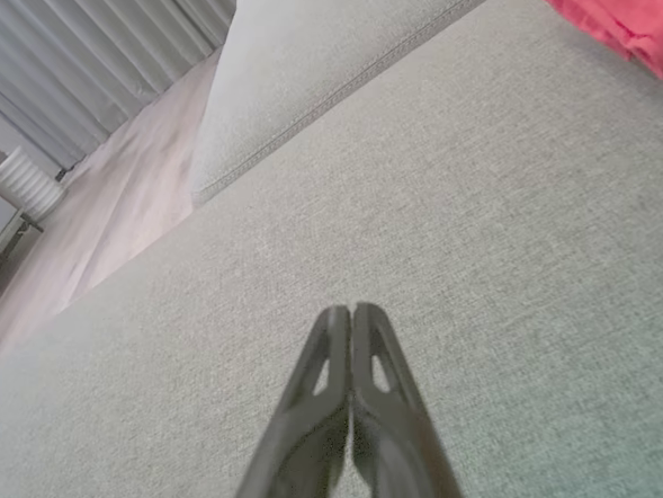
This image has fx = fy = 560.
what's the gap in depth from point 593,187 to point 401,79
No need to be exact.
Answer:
Roughly 18 centimetres farther from the camera.
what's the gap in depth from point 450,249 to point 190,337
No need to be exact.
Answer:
Roughly 7 centimetres farther from the camera.
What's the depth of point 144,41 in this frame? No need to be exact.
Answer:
That's 368 centimetres.
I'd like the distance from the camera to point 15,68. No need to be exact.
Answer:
Maybe 372 centimetres.
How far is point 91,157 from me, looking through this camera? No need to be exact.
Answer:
Around 390 centimetres.
